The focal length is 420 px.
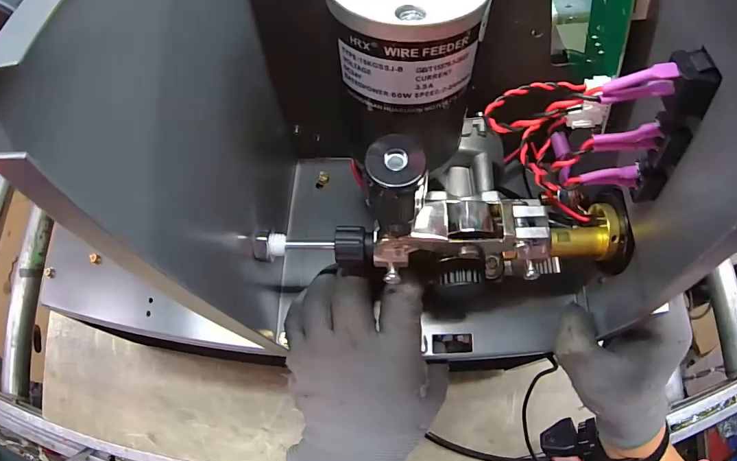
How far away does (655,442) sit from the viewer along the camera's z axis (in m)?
0.237

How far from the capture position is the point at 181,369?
1.408 feet

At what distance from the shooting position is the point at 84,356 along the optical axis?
0.426m

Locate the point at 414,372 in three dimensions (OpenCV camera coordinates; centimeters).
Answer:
(2.4, 8.0, 22.4)

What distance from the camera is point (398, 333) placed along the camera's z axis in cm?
22.1

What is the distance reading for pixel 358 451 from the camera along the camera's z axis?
0.220 metres

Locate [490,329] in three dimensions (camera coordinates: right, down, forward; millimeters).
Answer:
(79, 67, 266)

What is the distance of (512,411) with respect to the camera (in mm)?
392

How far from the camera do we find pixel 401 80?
0.142 meters

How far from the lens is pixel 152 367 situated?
42.8 cm

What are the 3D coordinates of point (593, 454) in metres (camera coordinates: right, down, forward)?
(0.176, 0.195, 0.277)

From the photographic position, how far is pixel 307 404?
9.21 inches
